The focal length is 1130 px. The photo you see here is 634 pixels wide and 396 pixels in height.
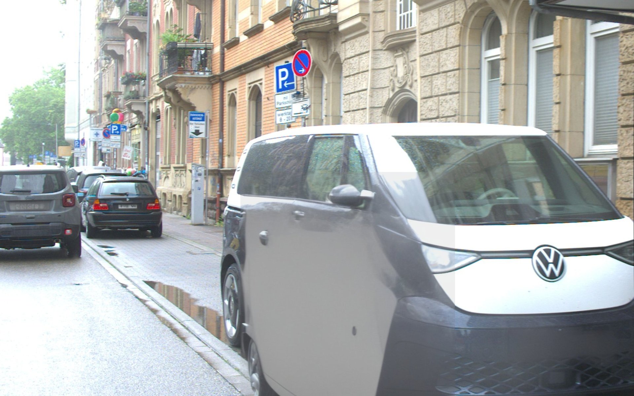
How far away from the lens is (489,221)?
263 inches

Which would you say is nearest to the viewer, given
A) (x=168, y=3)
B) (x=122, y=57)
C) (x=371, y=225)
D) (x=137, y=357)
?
(x=371, y=225)

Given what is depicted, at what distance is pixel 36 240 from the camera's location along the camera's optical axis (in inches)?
760

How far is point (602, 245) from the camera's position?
6.67 m

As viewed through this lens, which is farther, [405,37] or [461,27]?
[405,37]

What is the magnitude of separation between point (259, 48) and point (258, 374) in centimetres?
2019

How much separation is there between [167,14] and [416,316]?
39723 millimetres

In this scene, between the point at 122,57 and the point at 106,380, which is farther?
the point at 122,57

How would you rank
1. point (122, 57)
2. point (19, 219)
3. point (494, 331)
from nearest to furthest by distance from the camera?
point (494, 331), point (19, 219), point (122, 57)

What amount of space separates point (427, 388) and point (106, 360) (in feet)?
12.6

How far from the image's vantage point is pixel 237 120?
31.1m

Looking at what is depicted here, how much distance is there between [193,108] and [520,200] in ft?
88.9

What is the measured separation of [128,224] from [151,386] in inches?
682

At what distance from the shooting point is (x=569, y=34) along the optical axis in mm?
12454

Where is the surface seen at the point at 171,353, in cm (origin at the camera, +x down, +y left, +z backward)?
(136, 123, -972)

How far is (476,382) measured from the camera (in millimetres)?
6327

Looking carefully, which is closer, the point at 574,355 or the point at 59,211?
the point at 574,355

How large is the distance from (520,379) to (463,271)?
2.25 feet

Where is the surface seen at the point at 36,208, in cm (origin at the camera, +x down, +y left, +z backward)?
(24, 474, -1924)

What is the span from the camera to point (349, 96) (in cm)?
2146

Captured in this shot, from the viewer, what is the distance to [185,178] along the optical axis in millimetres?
39218

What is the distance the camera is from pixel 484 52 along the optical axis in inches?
596

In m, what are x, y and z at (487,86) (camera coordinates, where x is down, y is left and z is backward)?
(-1.43, -2.31, -15.17)
